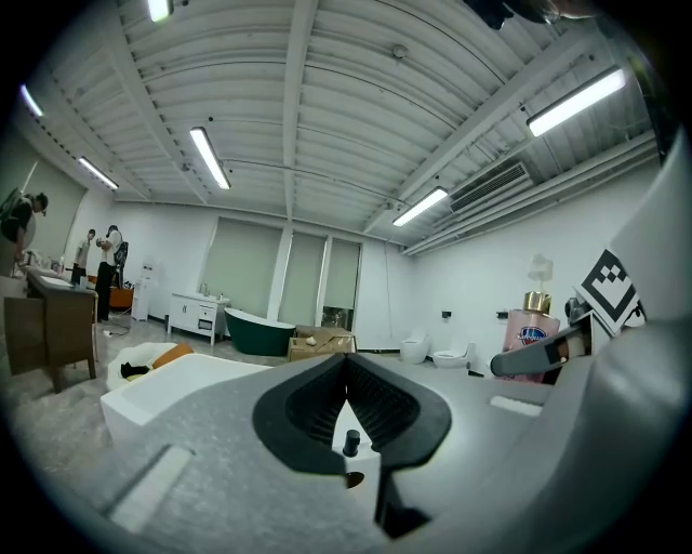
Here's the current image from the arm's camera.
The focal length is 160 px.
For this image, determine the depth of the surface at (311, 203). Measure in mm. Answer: 3127
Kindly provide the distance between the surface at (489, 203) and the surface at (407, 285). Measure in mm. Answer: 2637
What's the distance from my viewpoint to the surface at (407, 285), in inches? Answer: 160.5
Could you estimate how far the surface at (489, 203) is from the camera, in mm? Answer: 1890
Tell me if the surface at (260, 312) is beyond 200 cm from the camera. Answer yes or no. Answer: Yes.
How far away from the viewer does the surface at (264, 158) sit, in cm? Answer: 197.0
